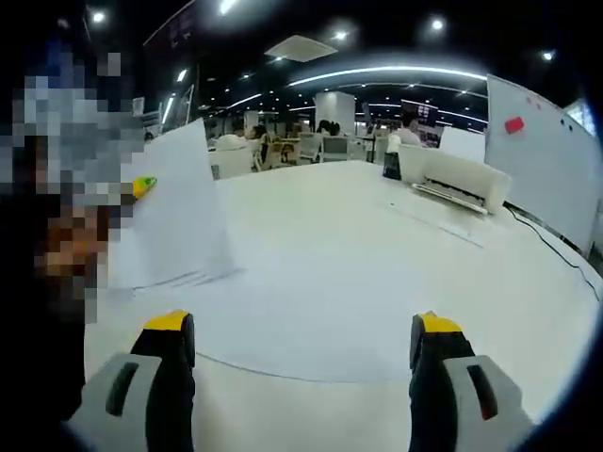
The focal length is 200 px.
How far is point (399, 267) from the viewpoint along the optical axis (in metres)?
0.228

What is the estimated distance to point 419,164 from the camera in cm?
56.1

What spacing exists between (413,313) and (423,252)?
0.126 m

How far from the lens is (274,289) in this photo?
0.649ft

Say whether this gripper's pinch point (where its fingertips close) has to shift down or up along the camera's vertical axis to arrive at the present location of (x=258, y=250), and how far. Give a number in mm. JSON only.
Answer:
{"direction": "up", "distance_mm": 26}

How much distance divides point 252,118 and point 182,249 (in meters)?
5.365

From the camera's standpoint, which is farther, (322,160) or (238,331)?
(322,160)

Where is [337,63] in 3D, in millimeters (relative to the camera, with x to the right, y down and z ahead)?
(710, -3335, 2925)

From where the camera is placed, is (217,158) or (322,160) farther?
(322,160)

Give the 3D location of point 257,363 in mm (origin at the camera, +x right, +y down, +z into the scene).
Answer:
(-34, 102, 122)

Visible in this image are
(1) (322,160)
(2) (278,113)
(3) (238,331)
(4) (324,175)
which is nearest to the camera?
(3) (238,331)

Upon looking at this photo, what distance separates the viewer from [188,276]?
0.202 m

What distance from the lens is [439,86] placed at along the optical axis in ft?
9.318

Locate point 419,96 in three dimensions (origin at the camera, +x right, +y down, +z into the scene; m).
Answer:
(2.986, -3.372, 3.555)

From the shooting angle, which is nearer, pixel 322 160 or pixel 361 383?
pixel 361 383

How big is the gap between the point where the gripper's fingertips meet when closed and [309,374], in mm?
52

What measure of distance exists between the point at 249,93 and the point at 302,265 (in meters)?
5.557

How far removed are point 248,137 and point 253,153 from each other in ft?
0.907

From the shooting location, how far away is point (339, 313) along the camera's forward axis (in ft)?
0.558

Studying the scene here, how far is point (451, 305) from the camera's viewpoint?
161mm

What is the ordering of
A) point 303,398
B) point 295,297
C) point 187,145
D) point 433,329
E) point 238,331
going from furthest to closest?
point 187,145 > point 295,297 > point 238,331 > point 303,398 > point 433,329

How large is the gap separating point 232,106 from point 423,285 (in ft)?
18.518

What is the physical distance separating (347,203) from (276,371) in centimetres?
36.7

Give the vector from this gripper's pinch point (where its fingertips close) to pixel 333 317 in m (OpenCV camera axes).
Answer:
(0.016, 0.026, 0.038)

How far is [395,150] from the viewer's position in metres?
0.645

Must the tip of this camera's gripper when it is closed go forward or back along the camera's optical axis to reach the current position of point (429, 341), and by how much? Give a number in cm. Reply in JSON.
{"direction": "back", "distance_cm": 6.0}

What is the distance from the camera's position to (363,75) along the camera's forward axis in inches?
138.21
